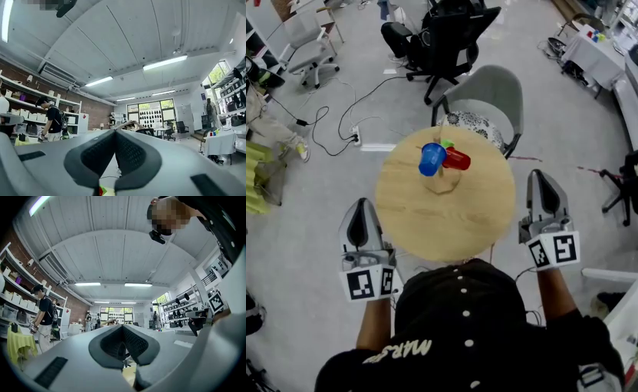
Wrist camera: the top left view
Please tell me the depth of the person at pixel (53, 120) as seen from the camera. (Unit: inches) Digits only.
51
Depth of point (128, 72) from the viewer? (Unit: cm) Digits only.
261
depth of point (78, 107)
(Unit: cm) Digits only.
328
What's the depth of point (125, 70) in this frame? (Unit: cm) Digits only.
267
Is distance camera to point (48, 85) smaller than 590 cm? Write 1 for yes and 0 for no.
1
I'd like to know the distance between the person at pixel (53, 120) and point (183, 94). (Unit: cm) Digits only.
670
